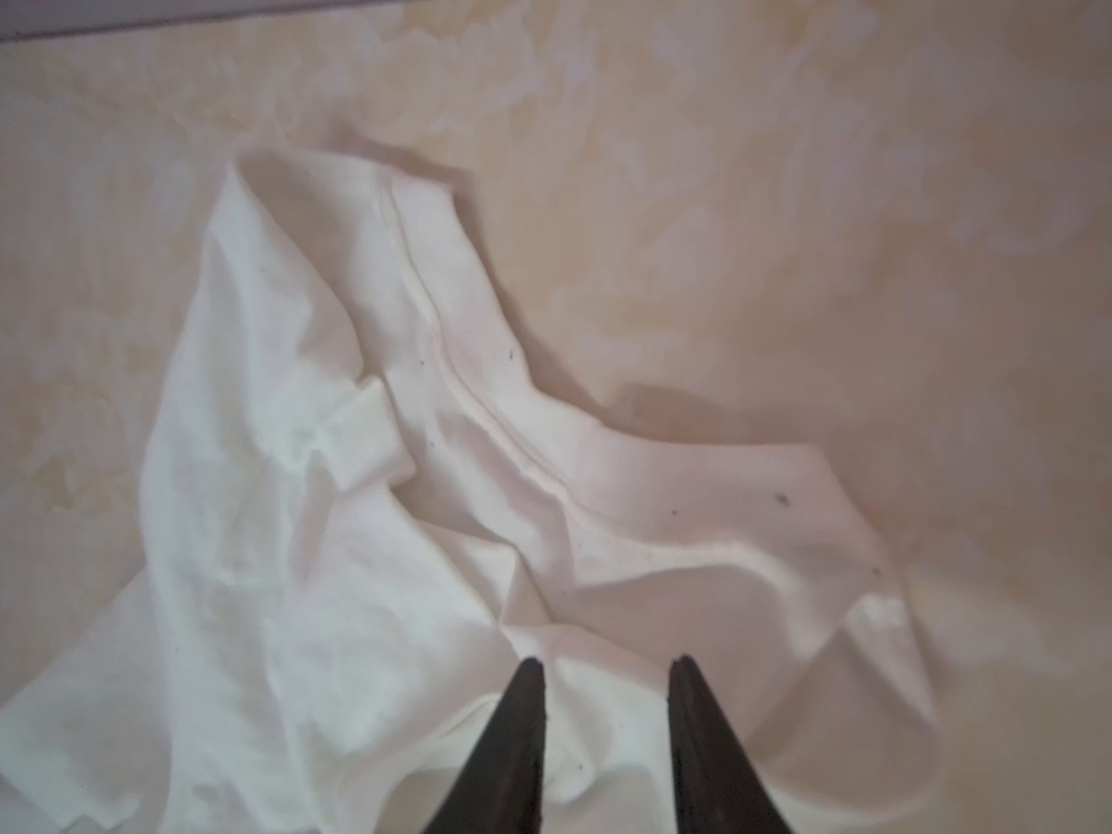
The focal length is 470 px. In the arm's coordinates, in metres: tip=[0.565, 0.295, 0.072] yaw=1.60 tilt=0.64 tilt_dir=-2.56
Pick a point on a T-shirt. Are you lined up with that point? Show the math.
T-shirt: pixel (299, 579)
Going straight down, the gripper lands at: (653, 610)
Offset right in the picture ≈ -0.125 m
Offset up in the picture ≈ 0.001 m
Picture right, in the arm's axes = (cos(yaw), sin(yaw)) = (cos(1.60), sin(1.60)) = (-0.029, 1.000)
Picture up, in the arm's axes = (-sin(yaw), cos(yaw)) = (-1.000, -0.029)
Move = offset right × picture right + offset up × picture up = -0.125 × (-0.029, 1.000) + 0.001 × (-1.000, -0.029) = (0.003, -0.125) m
Goal = tip + move = (0.565, 0.295) + (0.003, -0.125) = (0.568, 0.170) m
Distance to move = √(0.003² + (-0.125)²) = 0.125 m
Lined up (within 0.02 m)? 0.125 ≥ 0.02, so no
